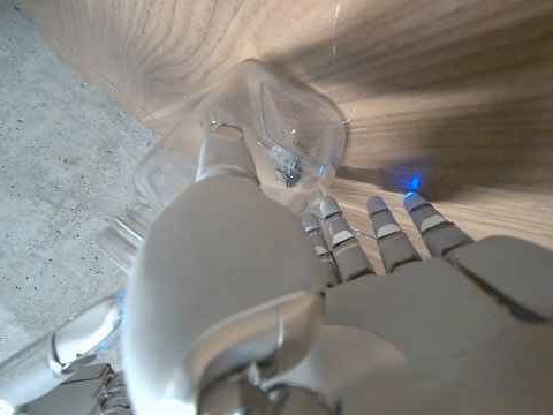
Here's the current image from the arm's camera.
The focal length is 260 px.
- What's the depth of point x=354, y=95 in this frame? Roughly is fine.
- Depth: 14 cm.
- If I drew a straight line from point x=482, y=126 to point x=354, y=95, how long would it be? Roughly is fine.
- Estimated: 6 cm.
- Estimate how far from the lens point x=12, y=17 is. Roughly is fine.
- Somewhere near 67 cm.
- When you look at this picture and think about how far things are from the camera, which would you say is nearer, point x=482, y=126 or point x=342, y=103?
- Closer: point x=482, y=126
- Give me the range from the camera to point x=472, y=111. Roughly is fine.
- About 10 cm from the camera.
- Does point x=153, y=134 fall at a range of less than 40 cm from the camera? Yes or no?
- No.
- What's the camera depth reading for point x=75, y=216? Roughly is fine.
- That's 77 cm.
